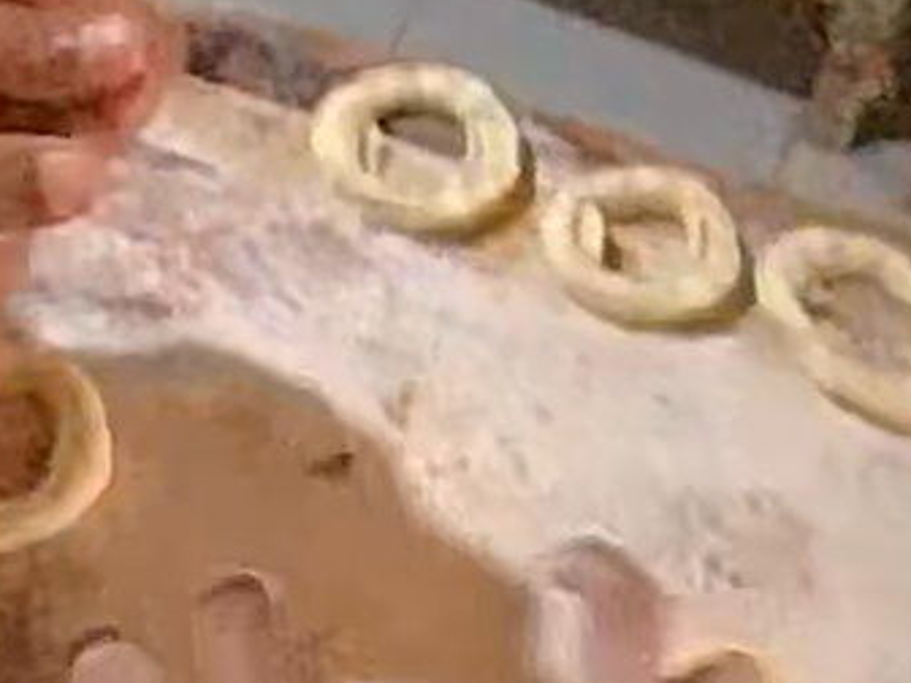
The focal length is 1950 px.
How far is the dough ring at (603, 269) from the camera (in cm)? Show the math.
Edge pixels: (541, 247), (745, 247)
Physical span ≈ 7.0 cm
Span in the image = 745 - 541 = 204 px
Distance = focal length × physical span / span in the image = 1950 × 7.0 / 204 = 66.9 cm
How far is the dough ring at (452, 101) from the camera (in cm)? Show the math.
Edge pixels: (311, 149), (527, 149)
Physical span ≈ 7.6 cm
Span in the image = 527 - 311 = 216 px
Distance = focal length × physical span / span in the image = 1950 × 7.6 / 216 = 68.6 cm
